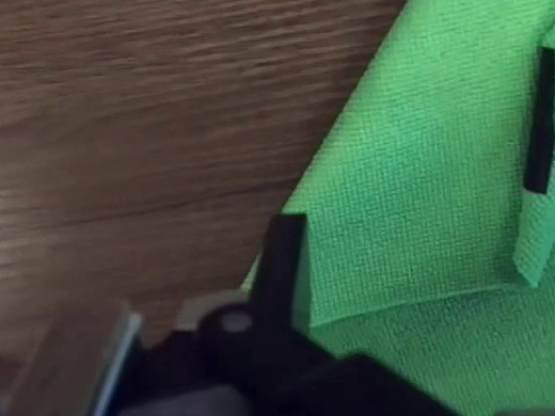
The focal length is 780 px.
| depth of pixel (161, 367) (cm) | 11.5 |
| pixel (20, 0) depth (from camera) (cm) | 27.8 |
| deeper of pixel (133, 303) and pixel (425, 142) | pixel (133, 303) |
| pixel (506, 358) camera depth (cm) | 31.0 |
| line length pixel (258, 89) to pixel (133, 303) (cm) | 10.2 |
